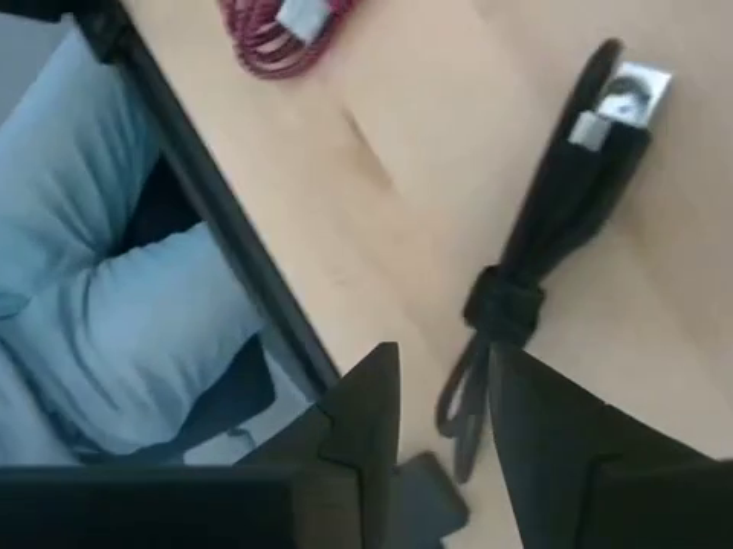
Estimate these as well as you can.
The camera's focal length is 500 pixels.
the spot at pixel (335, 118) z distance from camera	14.3 centimetres
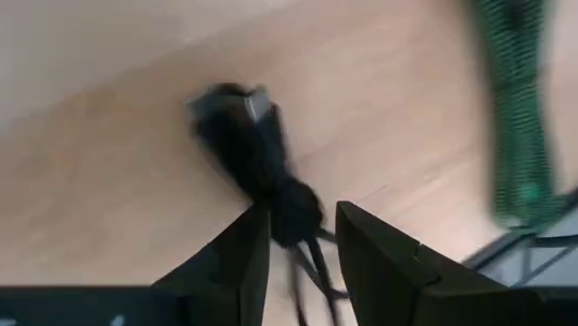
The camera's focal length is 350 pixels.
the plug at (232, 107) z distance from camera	10.4 centimetres
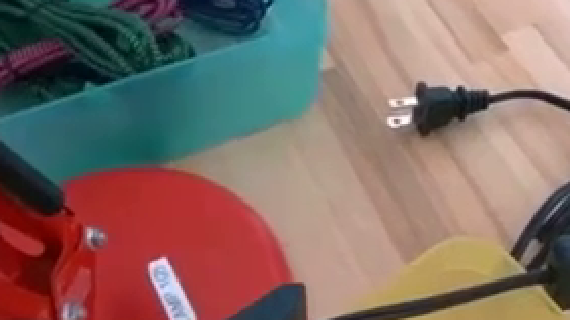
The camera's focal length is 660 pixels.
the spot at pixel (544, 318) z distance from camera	26.9 centimetres
